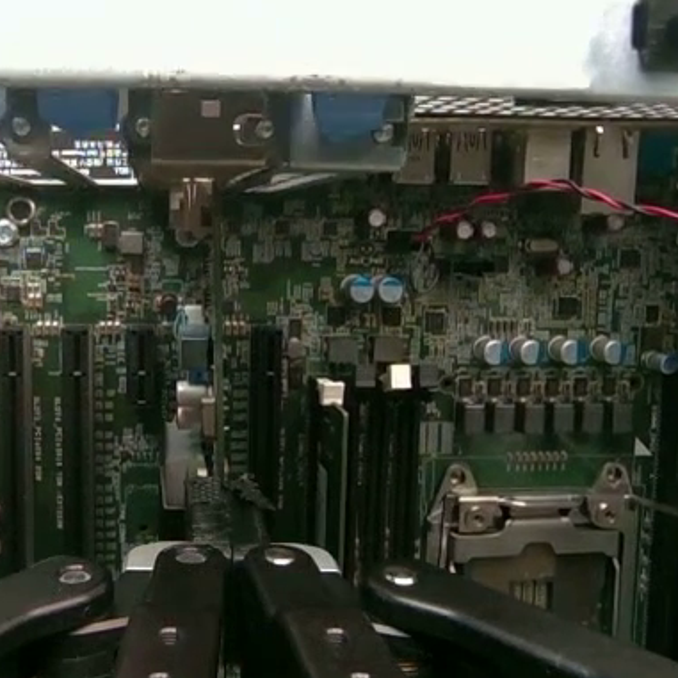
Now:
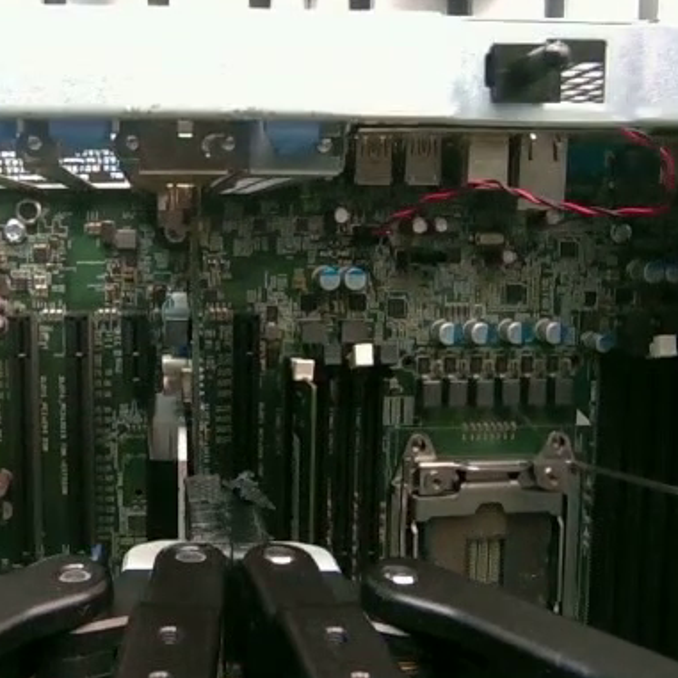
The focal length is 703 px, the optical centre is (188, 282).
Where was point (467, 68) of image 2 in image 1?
[608, 24]
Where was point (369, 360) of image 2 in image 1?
[406, 382]
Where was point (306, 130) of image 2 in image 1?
[368, 113]
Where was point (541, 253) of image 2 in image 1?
[599, 262]
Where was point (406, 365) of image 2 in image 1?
[445, 387]
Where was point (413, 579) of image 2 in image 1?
on the gripper
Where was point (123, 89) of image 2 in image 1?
[137, 47]
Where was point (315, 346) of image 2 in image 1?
[344, 365]
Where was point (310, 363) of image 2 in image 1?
[340, 386]
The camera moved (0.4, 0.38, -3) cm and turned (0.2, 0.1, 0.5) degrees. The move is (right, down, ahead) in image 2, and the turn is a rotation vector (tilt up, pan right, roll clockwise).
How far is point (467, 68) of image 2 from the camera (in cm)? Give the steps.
Match in image 1: (608, 24)
Lens distortion: small
Without the rotation = (608, 24) rotated by (-0.2, -0.1, -0.5) degrees = (604, 23)
Disparity in x = 604 − 467 = 137 px
Pixels from centre = 604 − 188 = 416 px
Depth = (focal length × move right − pixels from centre × move ahead) / disparity = (703 × 0.4 − 416 × (-3)) / 137 = (281.2 − (-1248)) / 137 = 1529.2 / 137 = 11.2 cm
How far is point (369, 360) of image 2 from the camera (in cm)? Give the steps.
Match in image 1: (406, 382)
Lens distortion: small
Without the rotation = (406, 382) rotated by (-0.2, -0.1, -0.5) degrees = (406, 383)
Disparity in x = 406 − 369 = 37 px
Pixels from centre = 406 − 188 = 218 px
Depth = (focal length × move right − pixels from centre × move ahead) / disparity = (703 × 0.4 − 218 × (-3)) / 37 = (281.2 − (-654)) / 37 = 935.2 / 37 = 25.3 cm
